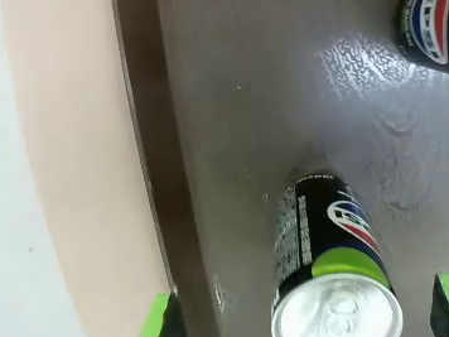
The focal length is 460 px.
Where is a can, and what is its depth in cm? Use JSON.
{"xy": [337, 314], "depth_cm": 17.0}
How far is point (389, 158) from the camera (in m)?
0.276
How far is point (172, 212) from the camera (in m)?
0.279
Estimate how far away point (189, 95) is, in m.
0.267
